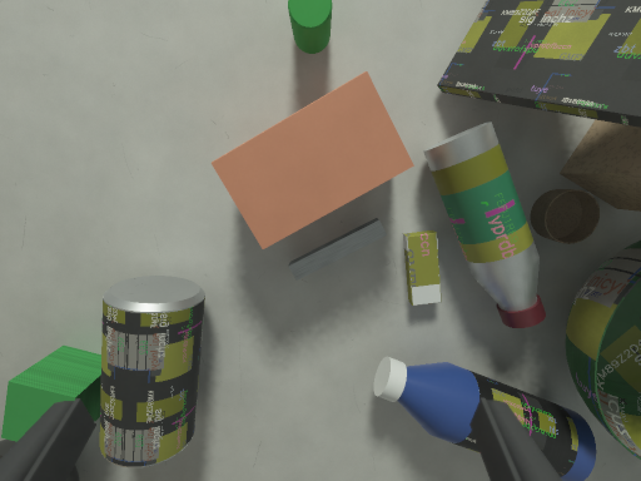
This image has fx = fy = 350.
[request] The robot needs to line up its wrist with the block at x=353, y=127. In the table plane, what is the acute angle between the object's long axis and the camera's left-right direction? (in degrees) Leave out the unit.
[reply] 29
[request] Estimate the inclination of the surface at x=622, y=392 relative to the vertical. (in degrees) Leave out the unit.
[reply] 46
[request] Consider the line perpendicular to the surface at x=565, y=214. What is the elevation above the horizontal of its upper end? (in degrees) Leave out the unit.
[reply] 90
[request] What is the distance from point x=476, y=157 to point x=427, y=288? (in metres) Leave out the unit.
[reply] 0.104
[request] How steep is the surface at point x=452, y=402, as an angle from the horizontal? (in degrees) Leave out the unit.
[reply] 34
